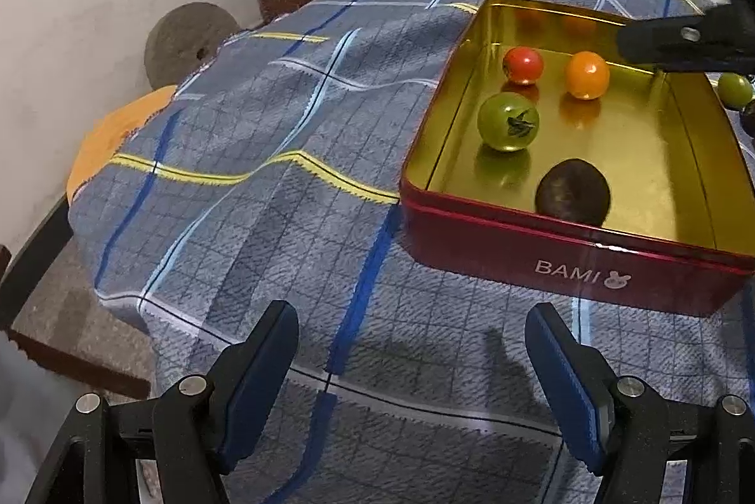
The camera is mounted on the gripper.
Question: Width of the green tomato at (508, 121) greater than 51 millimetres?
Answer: No.

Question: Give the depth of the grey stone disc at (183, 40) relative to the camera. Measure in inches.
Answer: 48.9 inches.

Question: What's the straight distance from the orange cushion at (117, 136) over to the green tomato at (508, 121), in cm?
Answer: 75.1 centimetres.

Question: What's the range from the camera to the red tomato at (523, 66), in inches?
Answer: 10.4 inches.

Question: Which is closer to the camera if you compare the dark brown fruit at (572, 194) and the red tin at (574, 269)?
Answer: The red tin.

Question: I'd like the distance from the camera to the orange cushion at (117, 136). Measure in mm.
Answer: 606 millimetres.

